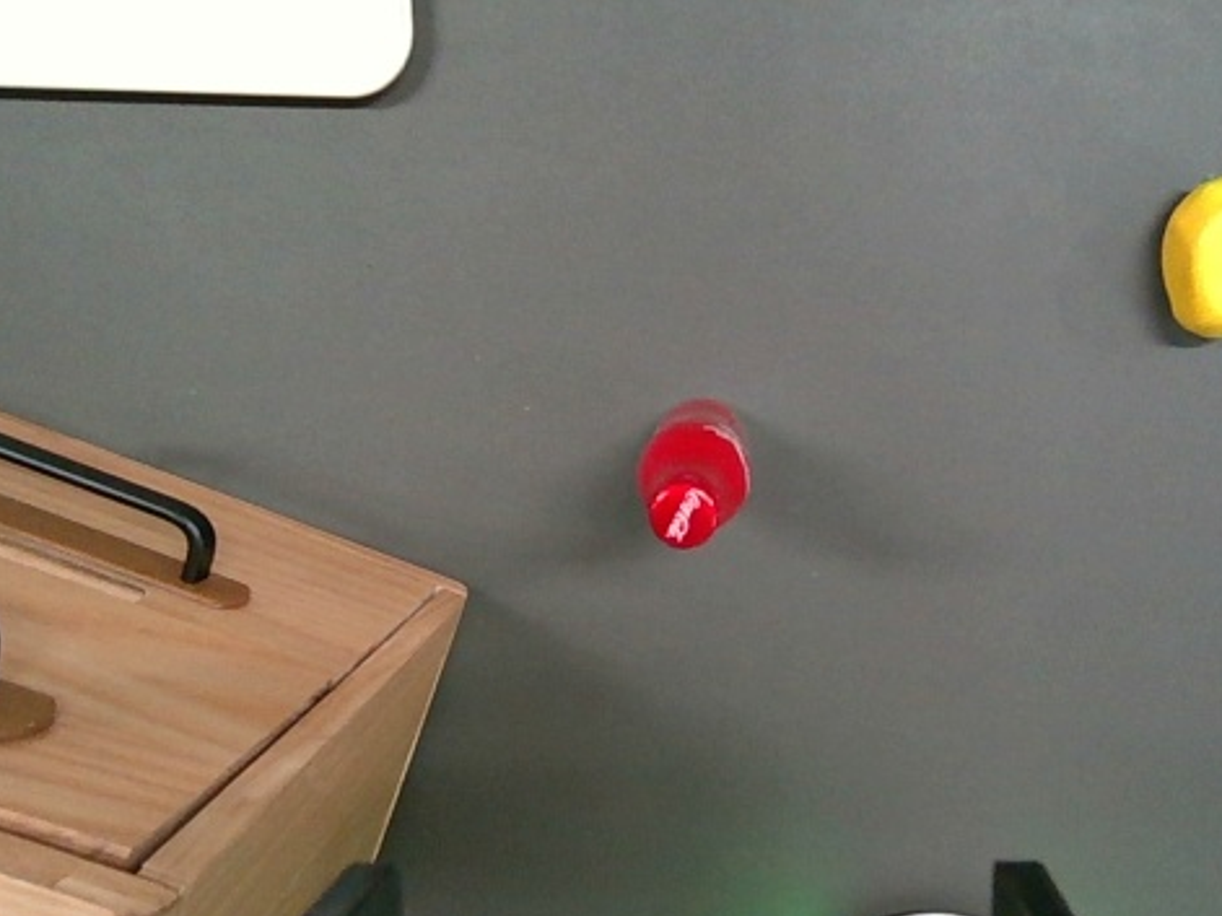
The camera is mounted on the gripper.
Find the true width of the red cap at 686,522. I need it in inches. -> 1.0
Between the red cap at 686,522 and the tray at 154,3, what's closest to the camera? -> red cap
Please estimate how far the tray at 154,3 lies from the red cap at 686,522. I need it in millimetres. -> 399
